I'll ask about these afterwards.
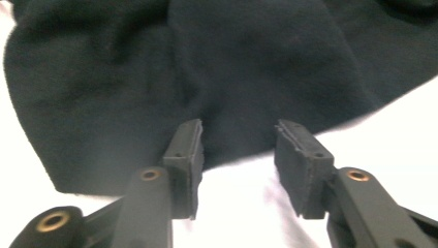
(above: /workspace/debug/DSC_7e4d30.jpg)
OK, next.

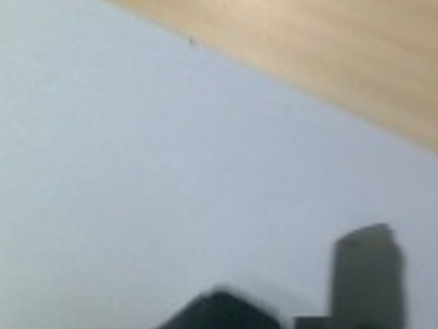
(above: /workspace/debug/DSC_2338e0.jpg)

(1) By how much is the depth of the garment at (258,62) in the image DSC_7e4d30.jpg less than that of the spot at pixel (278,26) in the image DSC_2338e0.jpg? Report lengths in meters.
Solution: 0.136
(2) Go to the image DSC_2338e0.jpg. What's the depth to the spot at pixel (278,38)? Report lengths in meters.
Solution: 0.257
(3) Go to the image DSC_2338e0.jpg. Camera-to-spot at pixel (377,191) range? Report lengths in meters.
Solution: 0.181
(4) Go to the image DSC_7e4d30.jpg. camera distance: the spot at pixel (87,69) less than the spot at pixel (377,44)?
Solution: yes
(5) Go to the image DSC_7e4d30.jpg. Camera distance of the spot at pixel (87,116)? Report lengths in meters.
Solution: 0.103
